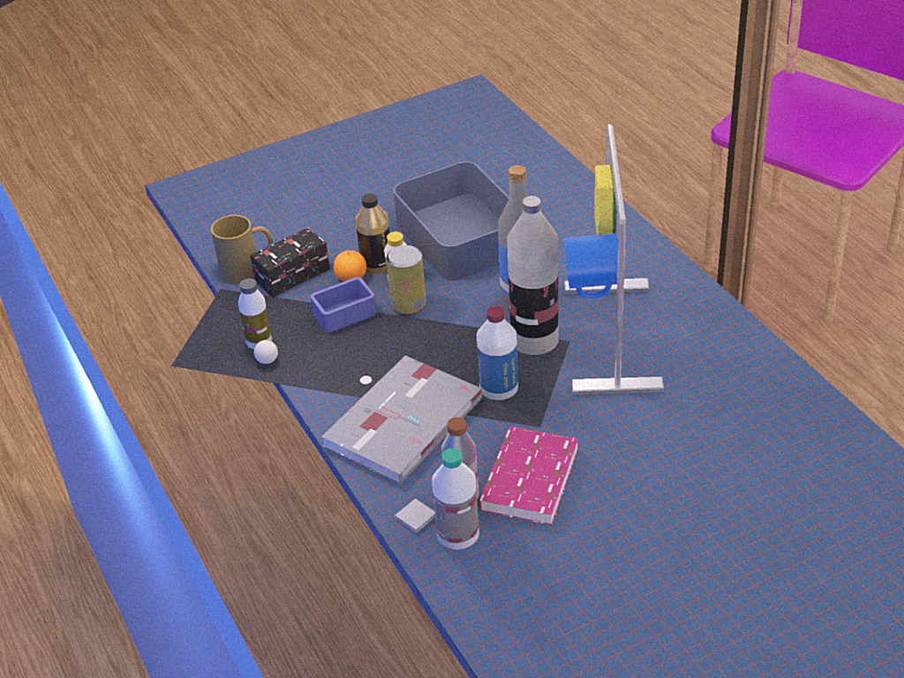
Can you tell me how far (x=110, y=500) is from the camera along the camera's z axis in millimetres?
2318

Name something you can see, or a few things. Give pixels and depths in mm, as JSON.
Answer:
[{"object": "can", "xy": [406, 280], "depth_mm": 2626}]

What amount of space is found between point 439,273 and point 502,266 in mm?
195

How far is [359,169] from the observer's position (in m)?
3.064

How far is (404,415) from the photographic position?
8.033ft

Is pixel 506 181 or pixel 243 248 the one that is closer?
pixel 243 248

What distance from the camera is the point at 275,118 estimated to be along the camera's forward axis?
4.819 m

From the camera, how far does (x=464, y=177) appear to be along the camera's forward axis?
294.2cm

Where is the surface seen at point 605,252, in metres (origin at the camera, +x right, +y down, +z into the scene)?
(0.255, -0.143, 2.364)

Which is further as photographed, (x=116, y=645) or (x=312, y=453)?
(x=312, y=453)

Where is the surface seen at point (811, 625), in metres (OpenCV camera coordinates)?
(0.532, 0.423, 2.099)

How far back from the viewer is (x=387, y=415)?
245.1cm

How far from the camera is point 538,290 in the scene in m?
2.483

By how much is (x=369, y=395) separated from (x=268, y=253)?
0.422 metres

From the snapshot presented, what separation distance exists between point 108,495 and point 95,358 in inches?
65.49

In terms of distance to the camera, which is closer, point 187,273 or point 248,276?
point 248,276

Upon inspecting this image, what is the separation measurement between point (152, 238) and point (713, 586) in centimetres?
263.3

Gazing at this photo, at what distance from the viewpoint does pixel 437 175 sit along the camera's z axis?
290.5cm
